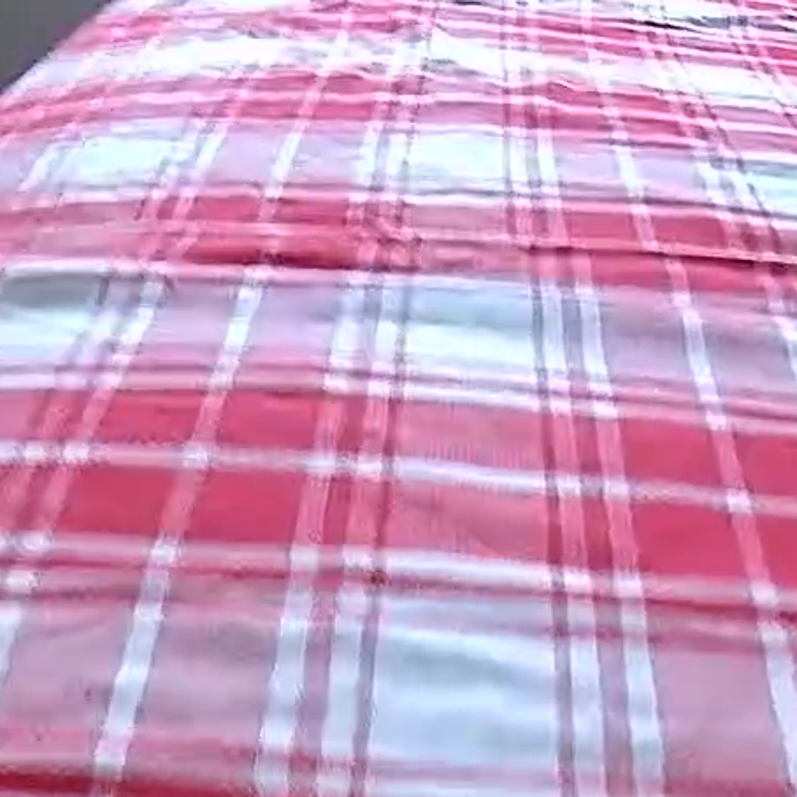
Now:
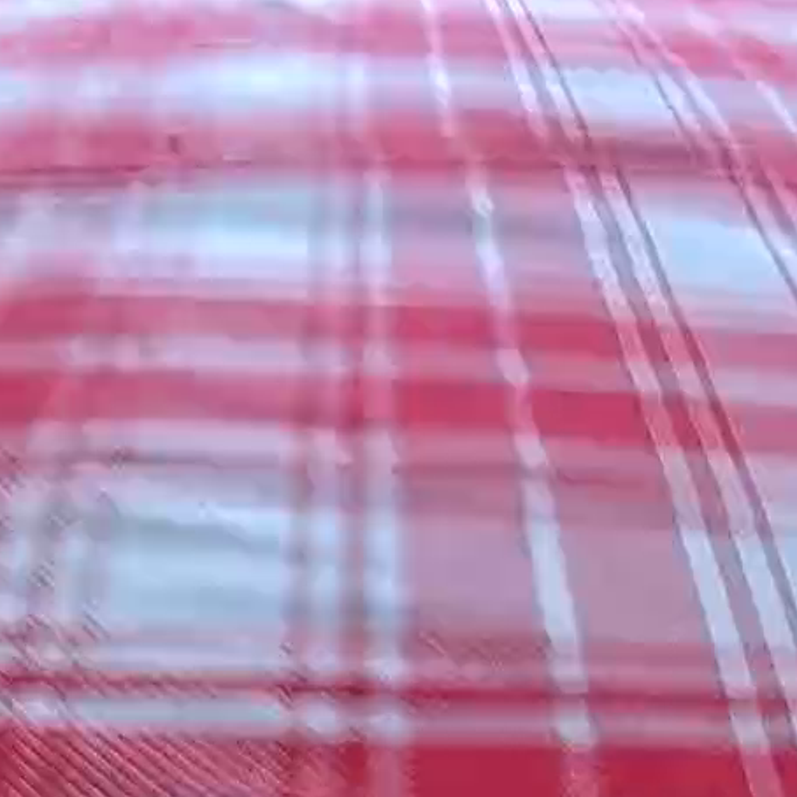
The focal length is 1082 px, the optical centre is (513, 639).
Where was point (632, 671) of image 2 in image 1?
out of view
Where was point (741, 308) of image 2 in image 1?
out of view
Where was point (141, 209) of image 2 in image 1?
[356, 299]
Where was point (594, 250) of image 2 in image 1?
[795, 364]
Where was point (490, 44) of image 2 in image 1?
[669, 127]
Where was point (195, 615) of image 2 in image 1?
[464, 746]
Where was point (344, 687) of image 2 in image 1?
out of view
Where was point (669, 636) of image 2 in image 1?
out of view
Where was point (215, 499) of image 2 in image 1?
[470, 625]
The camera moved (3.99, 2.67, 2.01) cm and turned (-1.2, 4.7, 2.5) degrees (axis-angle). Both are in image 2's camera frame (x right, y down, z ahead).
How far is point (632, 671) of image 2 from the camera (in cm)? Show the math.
Match in image 1: out of view, so can't triangulate
Estimated depth ≈ 24.5 cm
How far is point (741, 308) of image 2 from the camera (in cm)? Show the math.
Match in image 1: out of view, so can't triangulate
Estimated depth ≈ 35.4 cm
